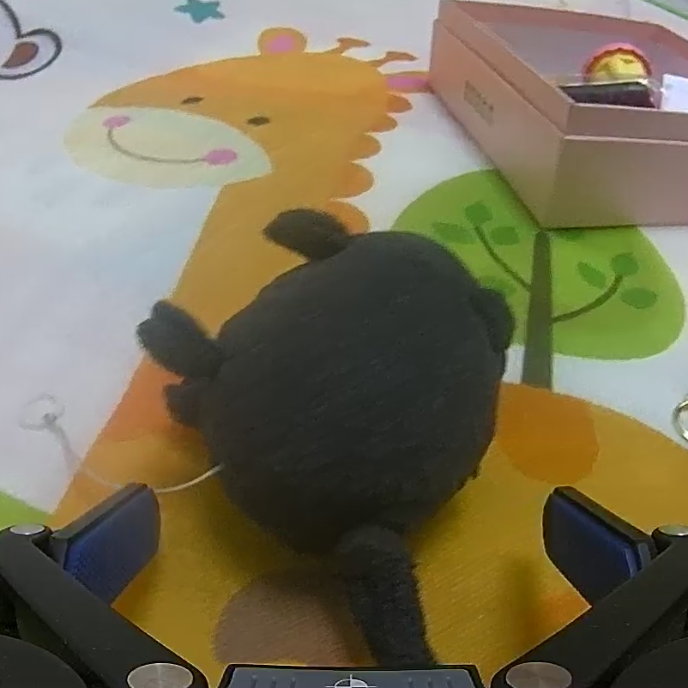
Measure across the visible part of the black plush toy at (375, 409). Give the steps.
Physical span ≈ 7.9 cm
Endpoints: (255, 519), (500, 297)
Span in the image = √((500 − 255)² + (519 − 297)²) = 331 px
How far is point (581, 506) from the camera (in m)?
0.121
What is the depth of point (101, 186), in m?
0.305
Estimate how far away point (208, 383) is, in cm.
14.2
